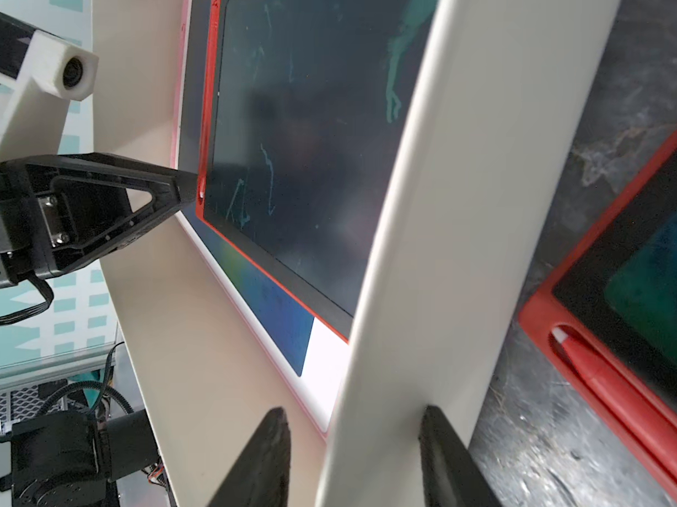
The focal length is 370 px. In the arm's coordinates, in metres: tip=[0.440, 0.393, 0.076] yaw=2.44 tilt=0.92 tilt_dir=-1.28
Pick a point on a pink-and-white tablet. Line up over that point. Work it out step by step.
Pink-and-white tablet: pixel (262, 306)
Going straight down, the gripper lands at: (479, 377)
Error right in the picture ≈ -0.141 m
Error up in the picture ≈ 0.004 m
Picture right, in the arm's axes = (cos(yaw), sin(yaw)) = (cos(2.44), sin(2.44)) = (-0.764, 0.645)
Picture up, in the arm's axes = (-sin(yaw), cos(yaw)) = (-0.645, -0.764)
Move = error right * picture right + error up * picture up = -0.141 * (-0.764, 0.645) + 0.004 * (-0.645, -0.764) = (0.105, -0.094) m
New position = tip + move = (0.440, 0.393) + (0.105, -0.094) = (0.545, 0.299) m
Distance to move = sqrt(0.105^2 + (-0.094)^2) = 0.141 m
Lined up already (within 0.02 m)? 0.141 >= 0.02, so no
